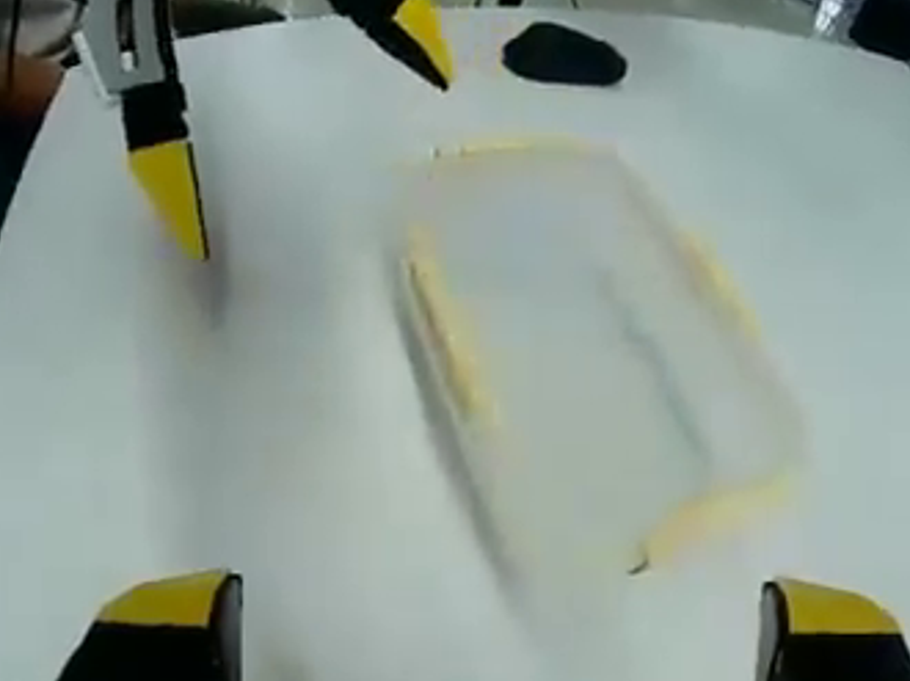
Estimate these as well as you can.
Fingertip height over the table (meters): 0.091
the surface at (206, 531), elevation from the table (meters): 0.000
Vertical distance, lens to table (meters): 0.222
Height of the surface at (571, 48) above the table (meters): 0.023
